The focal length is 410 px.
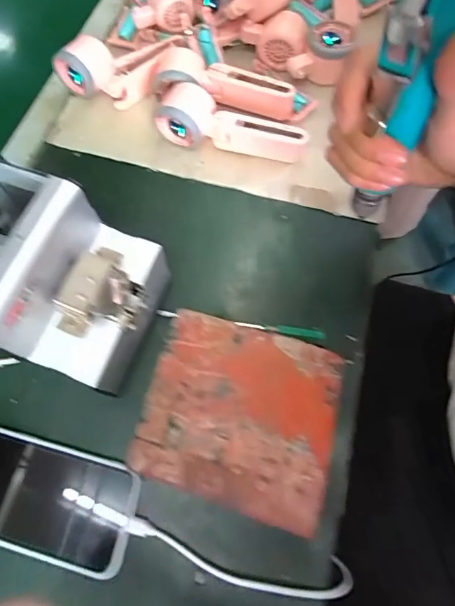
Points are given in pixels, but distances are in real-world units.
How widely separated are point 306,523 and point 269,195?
11.55 inches

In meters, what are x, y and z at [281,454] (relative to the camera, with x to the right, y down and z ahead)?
(0.039, 0.108, 0.332)

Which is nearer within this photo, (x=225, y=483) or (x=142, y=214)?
(x=225, y=483)

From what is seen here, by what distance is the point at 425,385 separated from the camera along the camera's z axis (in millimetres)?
587

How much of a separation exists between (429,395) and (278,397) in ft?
1.10

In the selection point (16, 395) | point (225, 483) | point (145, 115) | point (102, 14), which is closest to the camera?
point (225, 483)

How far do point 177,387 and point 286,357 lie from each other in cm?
9.2

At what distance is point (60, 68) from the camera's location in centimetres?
43.5

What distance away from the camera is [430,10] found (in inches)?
6.26

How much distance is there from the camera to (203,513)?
36.3cm

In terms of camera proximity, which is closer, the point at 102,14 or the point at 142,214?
the point at 142,214

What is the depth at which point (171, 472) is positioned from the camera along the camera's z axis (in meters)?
0.33

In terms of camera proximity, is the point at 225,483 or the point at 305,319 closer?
the point at 225,483

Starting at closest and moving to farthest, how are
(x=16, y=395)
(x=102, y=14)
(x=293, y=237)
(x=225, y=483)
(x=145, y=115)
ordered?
(x=225, y=483)
(x=16, y=395)
(x=293, y=237)
(x=145, y=115)
(x=102, y=14)

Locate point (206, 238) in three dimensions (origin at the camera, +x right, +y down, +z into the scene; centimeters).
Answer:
(-2.2, -7.0, 42.4)

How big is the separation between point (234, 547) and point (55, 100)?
0.50 m

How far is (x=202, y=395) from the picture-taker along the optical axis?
34.4 cm

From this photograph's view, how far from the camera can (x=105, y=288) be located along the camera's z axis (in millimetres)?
308

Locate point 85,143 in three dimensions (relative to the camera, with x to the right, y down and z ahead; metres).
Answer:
(-0.169, -0.190, 0.453)

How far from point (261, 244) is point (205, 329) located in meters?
0.12

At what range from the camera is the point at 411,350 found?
0.60 meters

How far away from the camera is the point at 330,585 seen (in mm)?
345

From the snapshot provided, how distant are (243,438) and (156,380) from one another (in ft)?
0.27
